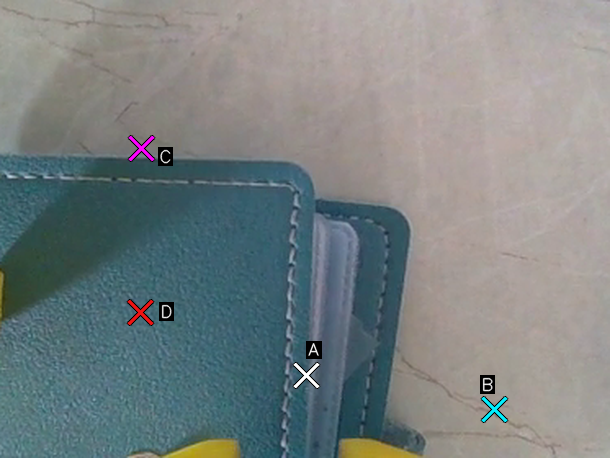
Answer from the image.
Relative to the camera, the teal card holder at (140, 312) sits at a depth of 3.9 in.
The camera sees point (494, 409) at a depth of 4.9 in.
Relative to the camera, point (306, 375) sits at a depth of 4.0 in.
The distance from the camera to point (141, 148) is 4.6 in.
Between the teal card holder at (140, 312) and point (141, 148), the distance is 1.3 in.
